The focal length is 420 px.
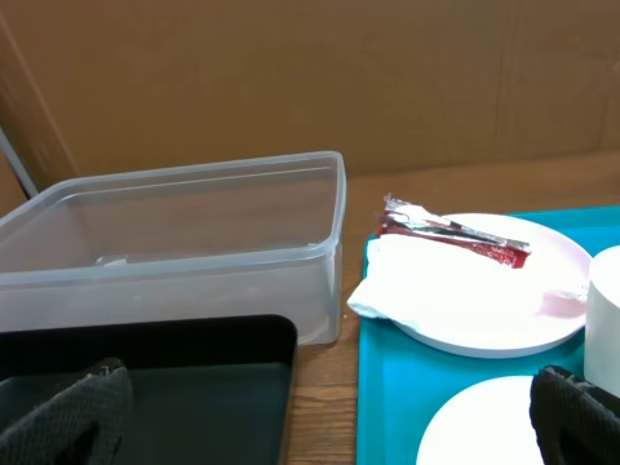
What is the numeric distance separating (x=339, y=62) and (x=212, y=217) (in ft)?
0.845

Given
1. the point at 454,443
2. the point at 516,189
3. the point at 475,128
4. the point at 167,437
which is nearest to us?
the point at 454,443

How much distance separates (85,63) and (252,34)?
23.4 cm

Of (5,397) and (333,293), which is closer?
(333,293)

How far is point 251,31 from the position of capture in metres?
0.529

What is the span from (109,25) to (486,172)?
0.530 metres

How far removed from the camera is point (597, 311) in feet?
0.712

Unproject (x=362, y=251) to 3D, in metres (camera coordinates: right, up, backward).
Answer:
(0.056, -0.020, -0.444)

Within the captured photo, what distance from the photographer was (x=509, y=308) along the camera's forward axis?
1.076 ft

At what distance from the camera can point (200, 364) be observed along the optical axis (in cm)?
33.2

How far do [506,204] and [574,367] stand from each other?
24.7 centimetres

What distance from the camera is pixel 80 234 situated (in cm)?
48.4

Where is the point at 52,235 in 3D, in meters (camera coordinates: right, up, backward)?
(-0.263, -0.003, -0.442)

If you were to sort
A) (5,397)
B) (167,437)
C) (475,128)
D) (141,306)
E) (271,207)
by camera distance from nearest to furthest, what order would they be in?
(167,437)
(141,306)
(5,397)
(271,207)
(475,128)

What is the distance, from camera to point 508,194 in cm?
49.9

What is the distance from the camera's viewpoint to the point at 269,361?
322 millimetres

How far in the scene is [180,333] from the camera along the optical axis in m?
0.316

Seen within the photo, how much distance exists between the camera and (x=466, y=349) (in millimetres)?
285

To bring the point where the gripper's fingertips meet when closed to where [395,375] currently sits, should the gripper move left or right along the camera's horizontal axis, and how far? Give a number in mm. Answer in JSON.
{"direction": "right", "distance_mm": 56}

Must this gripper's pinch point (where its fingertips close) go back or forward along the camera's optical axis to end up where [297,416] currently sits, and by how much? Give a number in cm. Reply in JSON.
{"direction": "forward", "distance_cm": 18.8}

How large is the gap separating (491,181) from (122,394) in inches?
21.05

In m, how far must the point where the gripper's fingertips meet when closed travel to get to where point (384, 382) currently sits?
0.211

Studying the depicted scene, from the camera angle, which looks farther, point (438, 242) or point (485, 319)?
point (438, 242)

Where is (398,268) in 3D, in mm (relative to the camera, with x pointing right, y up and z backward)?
(80, -32, -373)

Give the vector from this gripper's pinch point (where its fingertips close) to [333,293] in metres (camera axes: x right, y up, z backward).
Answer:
(0.013, -0.011, -0.212)

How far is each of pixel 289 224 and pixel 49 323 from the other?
236 millimetres

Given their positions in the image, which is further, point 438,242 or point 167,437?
point 438,242
